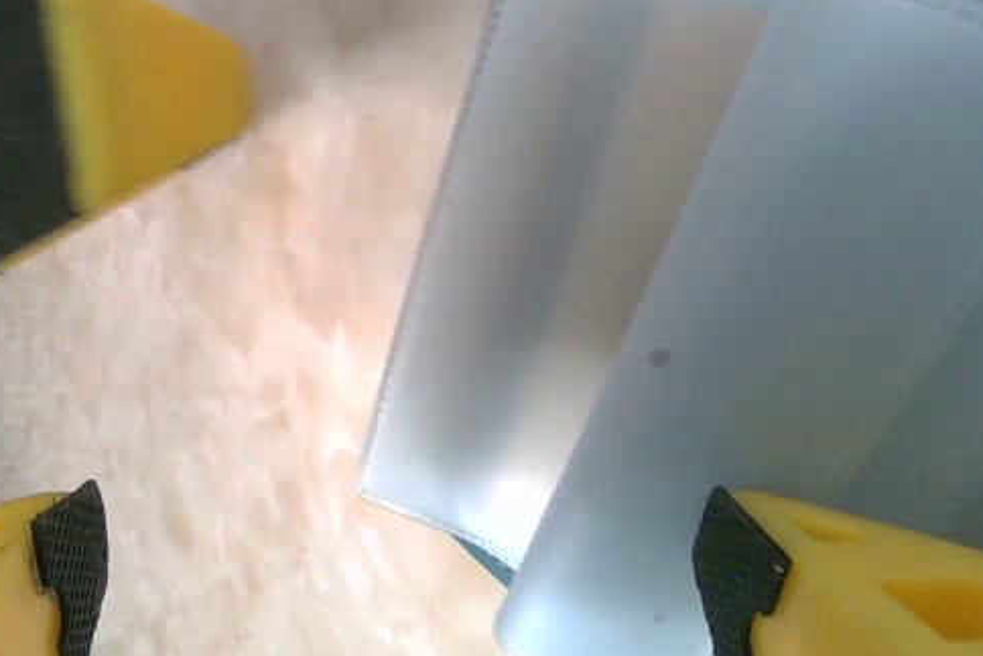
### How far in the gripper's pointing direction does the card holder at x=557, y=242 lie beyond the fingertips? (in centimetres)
4.1

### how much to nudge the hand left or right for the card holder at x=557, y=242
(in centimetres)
right 2.5

